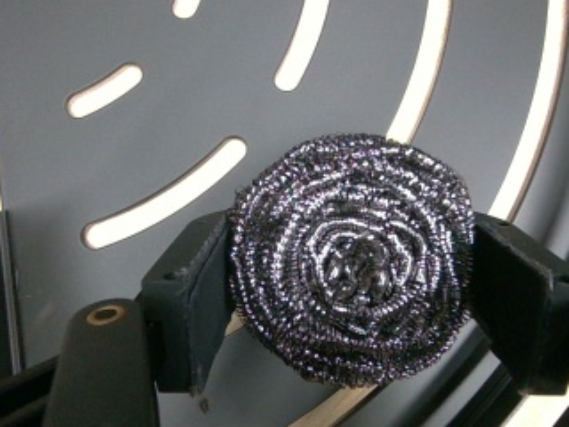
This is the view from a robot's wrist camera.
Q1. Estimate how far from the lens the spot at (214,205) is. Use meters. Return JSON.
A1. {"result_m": 0.12}

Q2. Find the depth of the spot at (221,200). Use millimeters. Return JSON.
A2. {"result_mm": 123}

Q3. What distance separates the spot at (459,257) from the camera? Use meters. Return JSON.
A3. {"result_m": 0.08}

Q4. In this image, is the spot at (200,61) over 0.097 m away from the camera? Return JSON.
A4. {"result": true}

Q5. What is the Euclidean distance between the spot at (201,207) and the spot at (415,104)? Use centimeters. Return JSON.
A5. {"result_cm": 8}

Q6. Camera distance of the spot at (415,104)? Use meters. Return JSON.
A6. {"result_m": 0.12}

